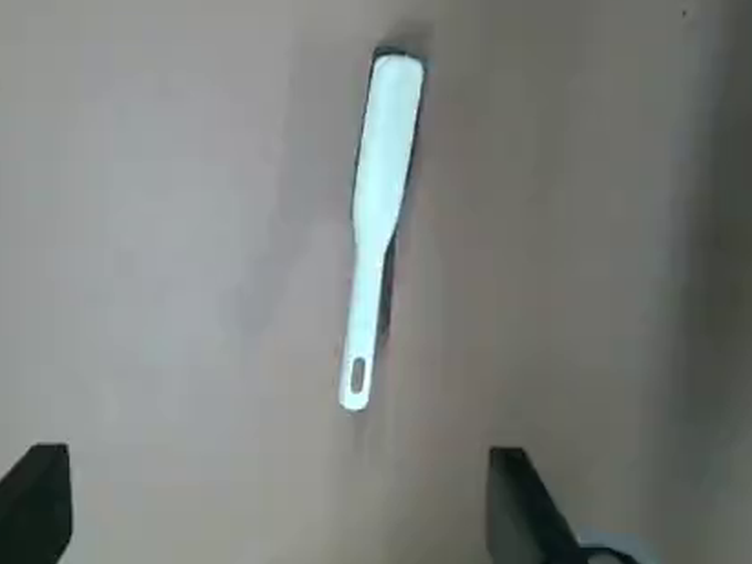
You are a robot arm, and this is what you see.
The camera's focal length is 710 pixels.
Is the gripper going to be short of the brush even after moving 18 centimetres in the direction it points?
Yes.

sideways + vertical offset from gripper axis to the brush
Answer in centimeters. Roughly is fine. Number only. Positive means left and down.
[-4, -1]

